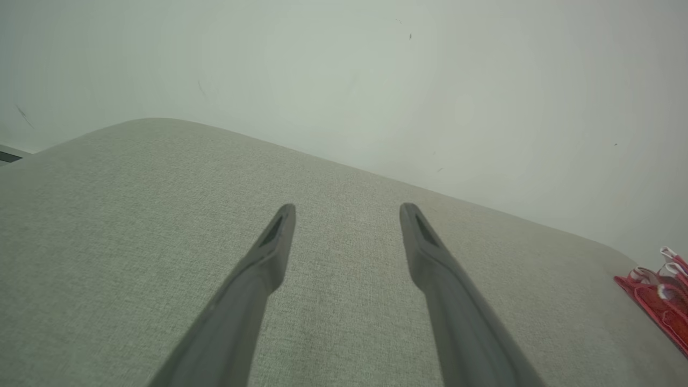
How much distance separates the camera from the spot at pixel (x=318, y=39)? 50.9 centimetres.
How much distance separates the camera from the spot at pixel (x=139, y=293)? 17.5 centimetres.
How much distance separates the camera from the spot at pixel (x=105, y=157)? 29.1 centimetres.
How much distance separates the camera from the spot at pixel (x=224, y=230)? 23.9 centimetres.
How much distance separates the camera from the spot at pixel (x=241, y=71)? 53.9 centimetres.
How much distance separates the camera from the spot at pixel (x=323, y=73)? 54.0 centimetres.
